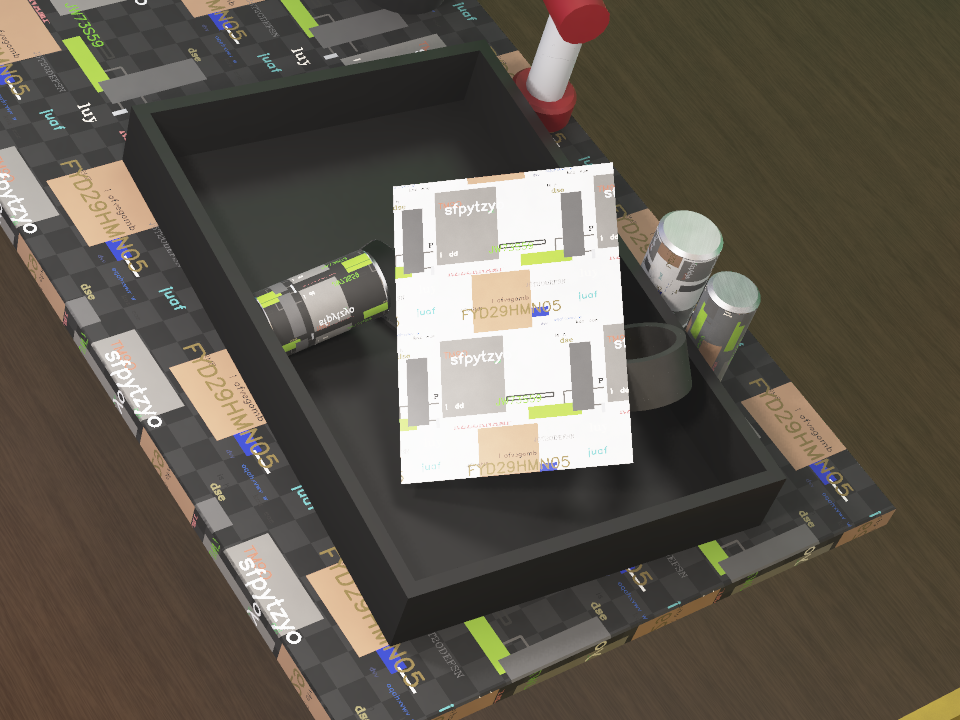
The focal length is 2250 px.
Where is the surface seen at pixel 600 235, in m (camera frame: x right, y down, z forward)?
(0.112, -0.115, 2.084)

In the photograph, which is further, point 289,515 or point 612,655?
point 612,655

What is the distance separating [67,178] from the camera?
2199 millimetres

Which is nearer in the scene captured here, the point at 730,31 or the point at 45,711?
the point at 45,711

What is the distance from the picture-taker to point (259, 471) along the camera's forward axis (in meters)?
2.027

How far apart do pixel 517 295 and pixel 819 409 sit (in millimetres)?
1544

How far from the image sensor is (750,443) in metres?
2.088

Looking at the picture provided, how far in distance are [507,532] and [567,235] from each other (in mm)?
281

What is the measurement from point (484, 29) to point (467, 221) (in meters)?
0.444

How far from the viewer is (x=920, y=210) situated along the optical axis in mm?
3890

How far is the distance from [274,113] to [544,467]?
0.503 metres

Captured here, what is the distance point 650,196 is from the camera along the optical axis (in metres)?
3.751

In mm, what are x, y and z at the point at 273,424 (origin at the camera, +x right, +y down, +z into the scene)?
(-188, 59, 2051)

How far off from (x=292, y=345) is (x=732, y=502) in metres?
0.428

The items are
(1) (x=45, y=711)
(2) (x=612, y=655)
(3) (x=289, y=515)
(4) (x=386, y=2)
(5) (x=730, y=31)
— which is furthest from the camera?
(5) (x=730, y=31)

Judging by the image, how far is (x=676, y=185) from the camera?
12.413 feet

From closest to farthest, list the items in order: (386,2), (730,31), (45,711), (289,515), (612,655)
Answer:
(289,515)
(386,2)
(45,711)
(612,655)
(730,31)

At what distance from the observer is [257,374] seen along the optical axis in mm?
2057

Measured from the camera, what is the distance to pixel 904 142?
157.35 inches

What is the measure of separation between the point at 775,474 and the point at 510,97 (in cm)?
50.9

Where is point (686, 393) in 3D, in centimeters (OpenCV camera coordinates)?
(19.0, 3.1, 206.9)

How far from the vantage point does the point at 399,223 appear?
2123 mm
